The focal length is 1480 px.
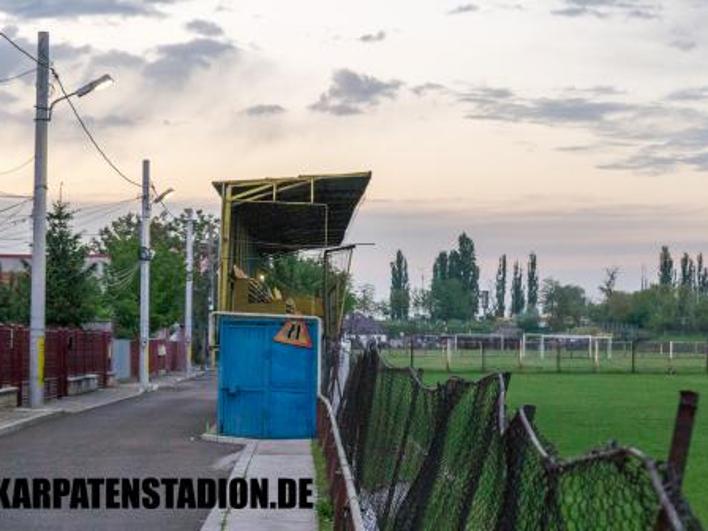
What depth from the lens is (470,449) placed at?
376 inches

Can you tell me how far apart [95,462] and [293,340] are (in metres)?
5.30

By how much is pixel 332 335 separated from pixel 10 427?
707cm

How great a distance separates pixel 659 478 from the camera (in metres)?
4.24

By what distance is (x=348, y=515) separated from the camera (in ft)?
32.8

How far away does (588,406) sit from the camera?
3515 cm

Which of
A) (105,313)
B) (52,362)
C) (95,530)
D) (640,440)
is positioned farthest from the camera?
(105,313)

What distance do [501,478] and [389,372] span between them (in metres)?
8.46

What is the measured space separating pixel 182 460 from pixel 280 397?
409 cm

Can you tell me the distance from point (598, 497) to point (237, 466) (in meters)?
14.3

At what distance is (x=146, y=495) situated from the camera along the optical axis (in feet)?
54.5

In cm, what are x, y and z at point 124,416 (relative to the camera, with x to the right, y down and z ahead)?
(-492, 323, 3189)

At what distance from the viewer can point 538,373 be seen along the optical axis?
62634 millimetres

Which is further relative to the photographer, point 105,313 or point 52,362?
point 105,313

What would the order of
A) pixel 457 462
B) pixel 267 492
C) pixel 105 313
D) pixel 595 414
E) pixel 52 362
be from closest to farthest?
pixel 457 462, pixel 267 492, pixel 595 414, pixel 52 362, pixel 105 313

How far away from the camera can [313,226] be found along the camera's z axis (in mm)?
34629

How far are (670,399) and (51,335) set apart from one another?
16.3 m

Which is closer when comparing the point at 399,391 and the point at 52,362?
the point at 399,391

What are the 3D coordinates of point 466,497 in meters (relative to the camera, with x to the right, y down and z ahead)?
(0.62, 1.27, 8.10)

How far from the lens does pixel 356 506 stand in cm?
953

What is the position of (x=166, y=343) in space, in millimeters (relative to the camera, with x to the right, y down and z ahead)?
(-9246, 3864, 73511)

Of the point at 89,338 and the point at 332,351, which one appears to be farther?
the point at 89,338

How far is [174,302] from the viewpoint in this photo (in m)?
75.7
